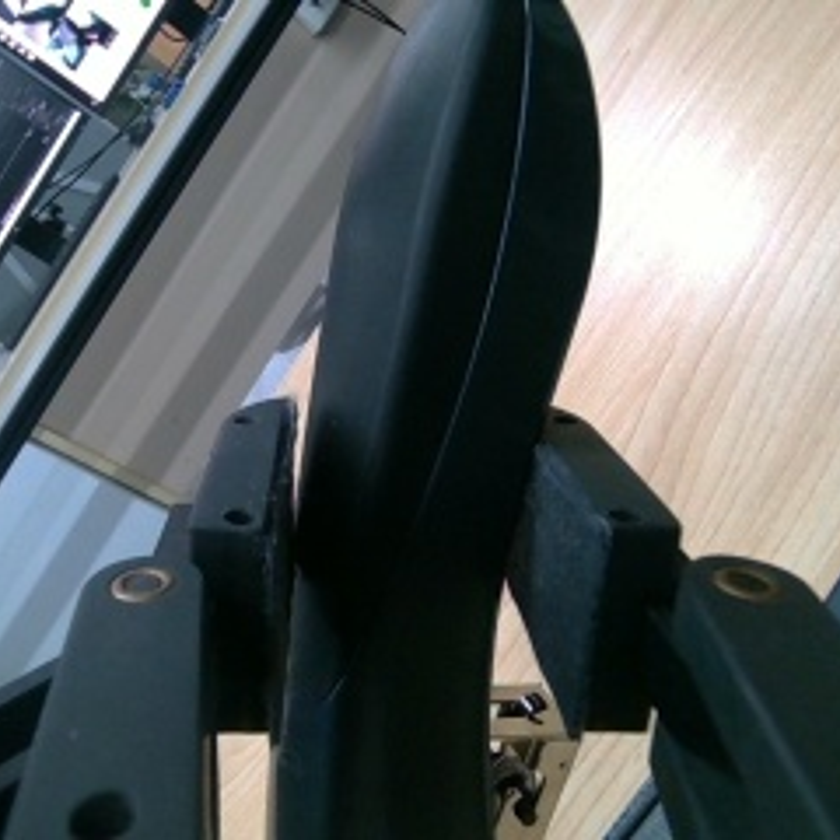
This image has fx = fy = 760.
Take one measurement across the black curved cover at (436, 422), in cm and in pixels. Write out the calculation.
Real size ≈ 2.6 cm
Edges: (314, 401), (532, 439)
Apparent size = √((532 − 314)² + (439 − 401)²) = 221 px
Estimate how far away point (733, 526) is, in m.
0.211
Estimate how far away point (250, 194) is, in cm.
153.1
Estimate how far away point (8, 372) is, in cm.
139.3
